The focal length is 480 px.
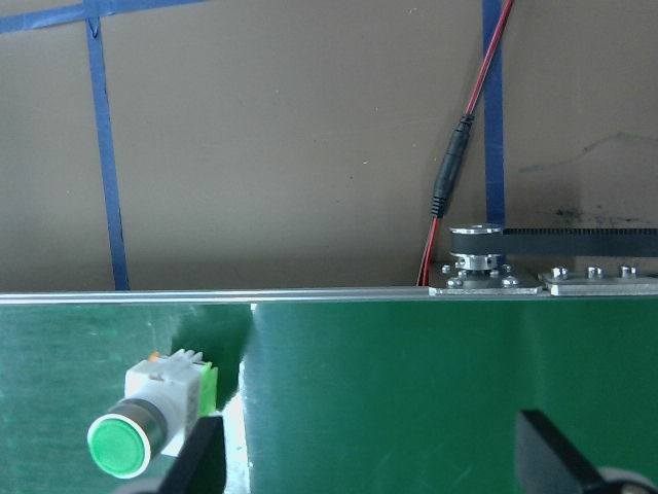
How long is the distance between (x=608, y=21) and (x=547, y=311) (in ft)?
0.535

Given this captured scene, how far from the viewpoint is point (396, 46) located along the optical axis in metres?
0.272

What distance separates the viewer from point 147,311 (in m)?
0.246

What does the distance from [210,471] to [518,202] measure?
218 millimetres

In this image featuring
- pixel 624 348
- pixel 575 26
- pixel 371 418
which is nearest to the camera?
pixel 624 348

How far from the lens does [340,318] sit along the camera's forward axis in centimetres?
22.7

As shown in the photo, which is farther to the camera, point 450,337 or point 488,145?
point 488,145

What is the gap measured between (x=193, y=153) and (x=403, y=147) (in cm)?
13.1

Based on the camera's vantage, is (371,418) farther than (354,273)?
No

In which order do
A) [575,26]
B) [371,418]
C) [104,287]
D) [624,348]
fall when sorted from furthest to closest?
[104,287], [575,26], [371,418], [624,348]

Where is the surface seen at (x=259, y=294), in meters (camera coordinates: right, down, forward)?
(-0.037, 0.024, 0.237)

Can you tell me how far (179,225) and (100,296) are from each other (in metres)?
0.073

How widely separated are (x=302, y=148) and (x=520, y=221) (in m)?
0.135

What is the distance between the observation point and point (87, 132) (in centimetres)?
31.2

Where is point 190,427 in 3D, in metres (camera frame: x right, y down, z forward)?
(-0.072, 0.091, 0.239)

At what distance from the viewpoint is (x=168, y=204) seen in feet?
1.012

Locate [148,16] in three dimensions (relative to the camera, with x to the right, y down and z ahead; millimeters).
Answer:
(-115, -143, 295)

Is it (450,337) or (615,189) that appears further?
(615,189)

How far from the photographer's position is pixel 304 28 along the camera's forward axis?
11.00 inches

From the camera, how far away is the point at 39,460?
0.896 ft

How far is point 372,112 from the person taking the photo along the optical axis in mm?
279

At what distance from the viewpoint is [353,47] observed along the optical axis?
276mm

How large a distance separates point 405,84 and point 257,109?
9.0cm
